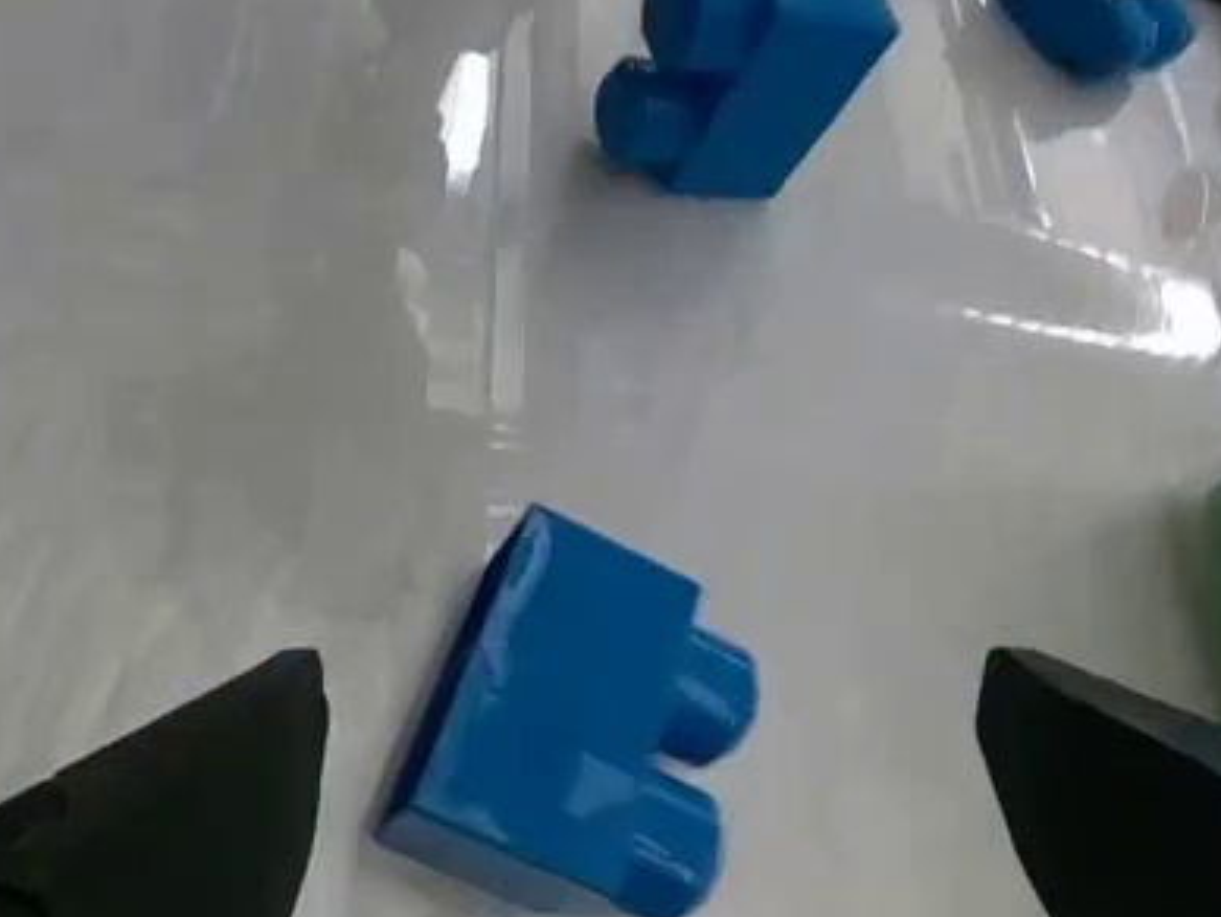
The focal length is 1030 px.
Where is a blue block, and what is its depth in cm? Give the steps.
Location: (717, 111)
Edge pixels: (601, 84), (855, 84)
Size in the image = 855 - 601 = 254 px
Physical size ≈ 6.6 cm
Depth = focal length × physical size / size in the image = 1030 × 6.6 / 254 = 26.8 cm
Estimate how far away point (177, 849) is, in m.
0.073
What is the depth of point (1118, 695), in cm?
9.4
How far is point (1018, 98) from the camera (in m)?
0.386
